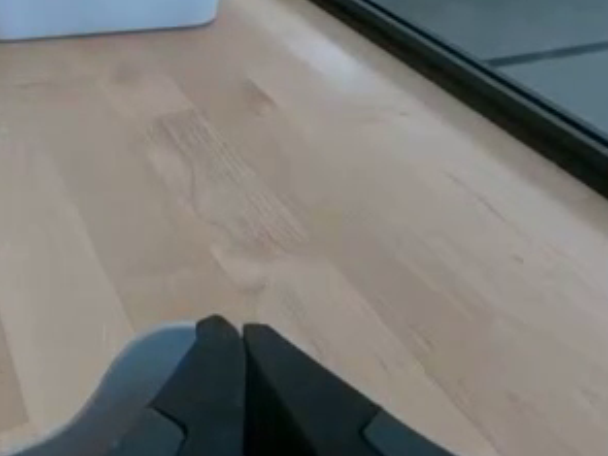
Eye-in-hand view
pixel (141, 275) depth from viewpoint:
0.275 meters
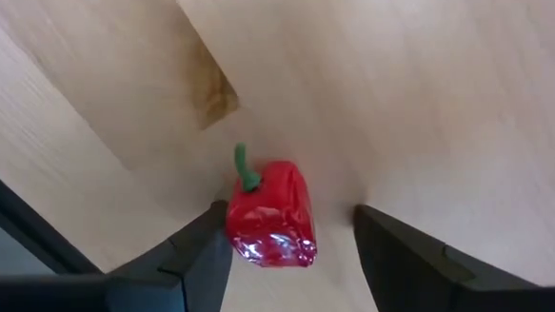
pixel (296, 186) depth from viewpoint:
0.088 meters
